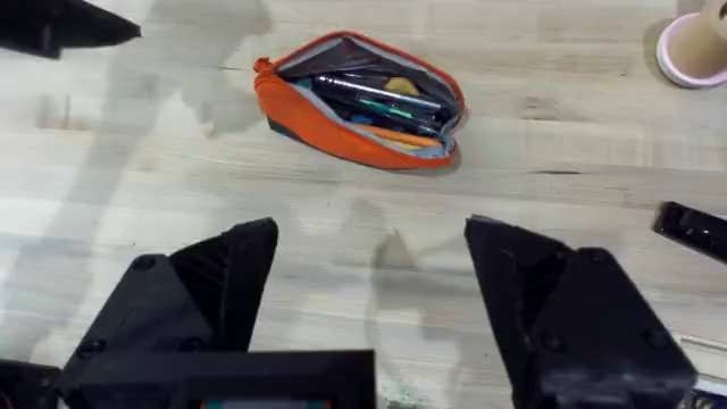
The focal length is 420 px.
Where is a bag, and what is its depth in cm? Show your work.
Location: (357, 103)
Endpoints: (254, 64), (455, 130)
Size in the image = sqrt((455 - 254)^2 + (130 - 64)^2) = 212 px
True size: about 21.9 cm
Depth = focal length * true size / size in the image = 420 * 21.9 / 212 = 43.4 cm
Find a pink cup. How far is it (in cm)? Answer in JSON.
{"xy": [695, 47], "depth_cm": 40.2}
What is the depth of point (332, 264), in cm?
47.0
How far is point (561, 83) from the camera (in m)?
0.462
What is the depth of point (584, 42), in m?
0.464
